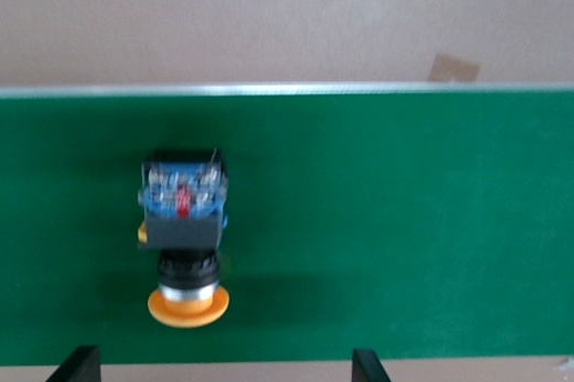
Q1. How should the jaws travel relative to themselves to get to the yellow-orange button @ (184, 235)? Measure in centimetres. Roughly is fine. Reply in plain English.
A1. The gripper-frame move from the fingertips to the yellow-orange button @ (184, 235) is 2 centimeters left, 4 centimeters up and 2 centimeters forward.

